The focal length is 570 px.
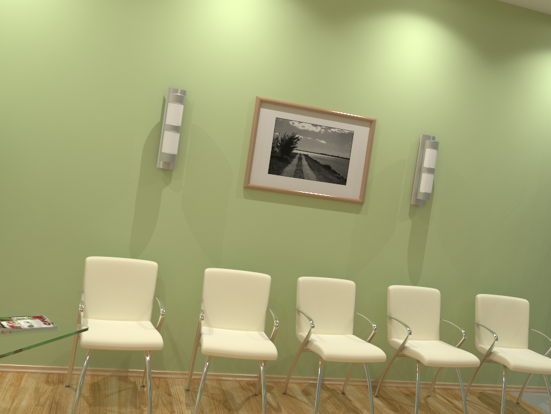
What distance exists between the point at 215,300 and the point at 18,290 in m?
1.35

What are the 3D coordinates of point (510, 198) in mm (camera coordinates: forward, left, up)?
(4952, -2067, 79)

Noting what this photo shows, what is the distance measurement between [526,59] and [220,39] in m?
2.68

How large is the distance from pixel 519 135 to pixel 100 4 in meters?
3.57

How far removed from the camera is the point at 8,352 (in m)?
2.66

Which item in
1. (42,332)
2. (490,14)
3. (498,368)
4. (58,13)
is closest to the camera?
(42,332)

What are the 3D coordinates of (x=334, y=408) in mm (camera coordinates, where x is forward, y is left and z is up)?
(4144, -426, -1459)

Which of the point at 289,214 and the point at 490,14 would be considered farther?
the point at 490,14

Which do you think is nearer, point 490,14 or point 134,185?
point 134,185

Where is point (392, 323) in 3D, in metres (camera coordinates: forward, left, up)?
(4.46, -0.92, -0.91)

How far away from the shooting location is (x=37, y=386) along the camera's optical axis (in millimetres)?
3803

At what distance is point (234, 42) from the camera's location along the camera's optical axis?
13.8 ft

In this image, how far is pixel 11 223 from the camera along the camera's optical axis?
391 centimetres

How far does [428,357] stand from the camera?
4.01 metres

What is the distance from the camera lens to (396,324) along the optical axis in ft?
14.7

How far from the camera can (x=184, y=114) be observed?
415 cm

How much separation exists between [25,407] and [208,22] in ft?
9.28

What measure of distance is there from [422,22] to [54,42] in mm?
2824

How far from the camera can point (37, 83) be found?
12.7 feet

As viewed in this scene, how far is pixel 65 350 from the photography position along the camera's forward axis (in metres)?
4.07

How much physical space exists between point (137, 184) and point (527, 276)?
11.4 ft

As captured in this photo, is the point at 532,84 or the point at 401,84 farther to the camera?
the point at 532,84

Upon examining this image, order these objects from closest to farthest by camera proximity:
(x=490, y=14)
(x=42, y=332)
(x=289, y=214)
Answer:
(x=42, y=332), (x=289, y=214), (x=490, y=14)
